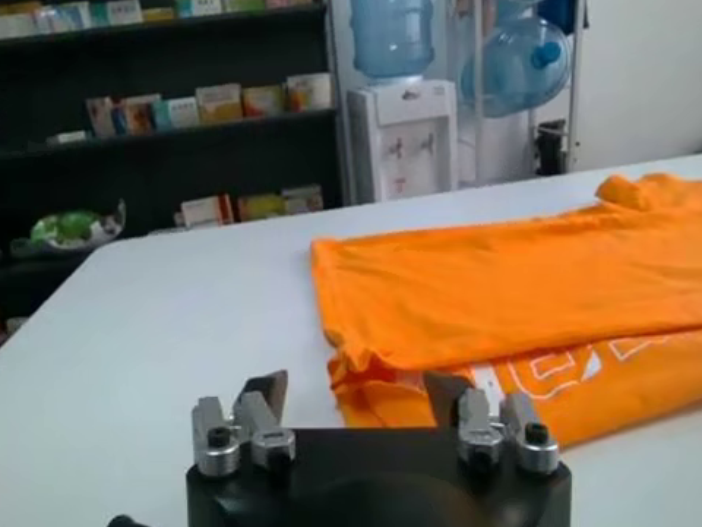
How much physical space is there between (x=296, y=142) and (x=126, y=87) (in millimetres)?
627

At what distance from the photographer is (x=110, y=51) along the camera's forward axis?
1.637 meters

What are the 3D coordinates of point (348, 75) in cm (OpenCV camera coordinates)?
(-0.9, -65.7, 168.8)

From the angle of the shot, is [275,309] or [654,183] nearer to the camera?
[275,309]

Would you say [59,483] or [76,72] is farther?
[76,72]

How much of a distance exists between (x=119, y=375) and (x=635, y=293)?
380 mm

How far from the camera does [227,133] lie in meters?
1.770

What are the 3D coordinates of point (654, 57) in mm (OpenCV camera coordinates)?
(1244, -841, 1993)

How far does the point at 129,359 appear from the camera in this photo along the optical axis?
35.5cm

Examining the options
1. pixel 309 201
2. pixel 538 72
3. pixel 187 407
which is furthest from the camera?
pixel 309 201

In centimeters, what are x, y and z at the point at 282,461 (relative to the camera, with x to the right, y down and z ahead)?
(-2.2, 6.4, 15.2)

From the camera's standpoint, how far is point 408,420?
0.262 m

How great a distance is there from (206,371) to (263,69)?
1610mm

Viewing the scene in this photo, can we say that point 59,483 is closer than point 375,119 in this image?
Yes

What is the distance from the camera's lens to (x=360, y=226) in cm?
57.7

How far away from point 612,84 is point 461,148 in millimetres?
687

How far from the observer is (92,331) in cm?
40.2

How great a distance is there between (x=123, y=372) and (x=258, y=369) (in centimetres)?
10.1

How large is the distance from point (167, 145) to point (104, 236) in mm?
402

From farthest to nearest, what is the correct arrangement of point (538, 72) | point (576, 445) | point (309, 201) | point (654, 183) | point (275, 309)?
point (309, 201)
point (538, 72)
point (654, 183)
point (275, 309)
point (576, 445)

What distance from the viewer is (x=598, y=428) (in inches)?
9.55

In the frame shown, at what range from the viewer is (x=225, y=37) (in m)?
1.672

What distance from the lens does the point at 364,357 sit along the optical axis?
299mm
